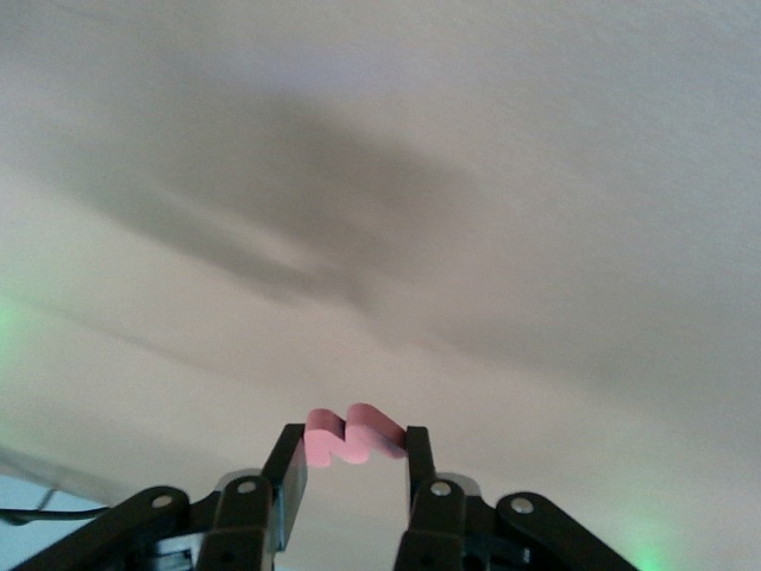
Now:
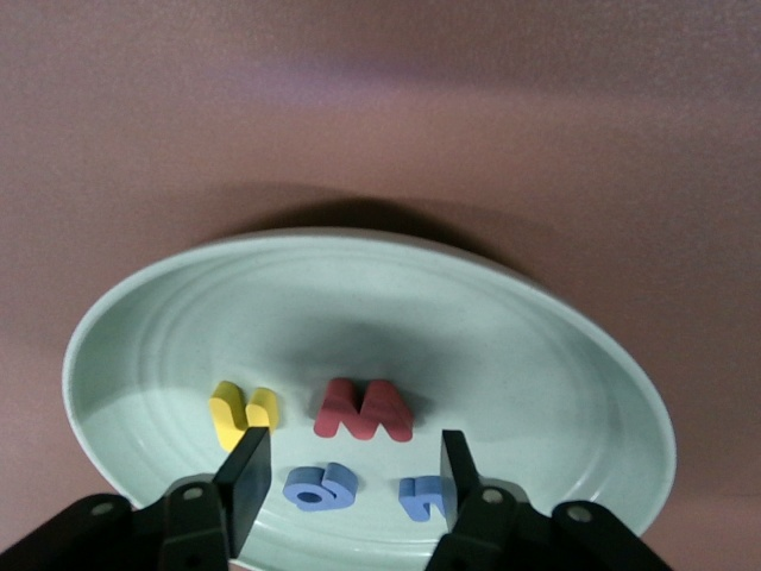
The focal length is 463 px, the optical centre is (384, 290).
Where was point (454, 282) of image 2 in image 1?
out of view
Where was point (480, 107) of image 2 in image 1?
out of view
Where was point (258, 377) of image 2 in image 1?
out of view
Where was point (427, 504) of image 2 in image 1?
out of view
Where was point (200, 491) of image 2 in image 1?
on the gripper
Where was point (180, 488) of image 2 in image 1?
on the gripper
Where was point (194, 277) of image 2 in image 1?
out of view
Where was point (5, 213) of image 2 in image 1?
out of view
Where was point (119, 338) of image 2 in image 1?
out of view
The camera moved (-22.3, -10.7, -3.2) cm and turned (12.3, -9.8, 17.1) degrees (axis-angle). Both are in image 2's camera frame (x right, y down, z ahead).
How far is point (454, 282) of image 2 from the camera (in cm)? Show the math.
Same point in image 1: out of view, so can't triangulate
Depth by eye ≈ 13.0 cm
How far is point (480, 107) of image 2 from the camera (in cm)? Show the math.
Same point in image 1: out of view, so can't triangulate
Depth by eye ≈ 10.7 cm
